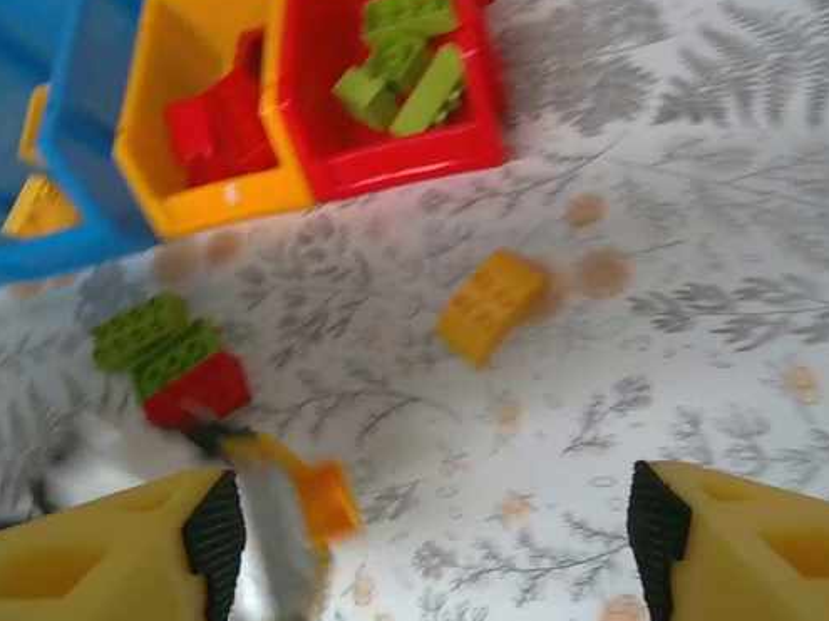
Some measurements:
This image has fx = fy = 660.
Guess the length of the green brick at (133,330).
2.7 inches
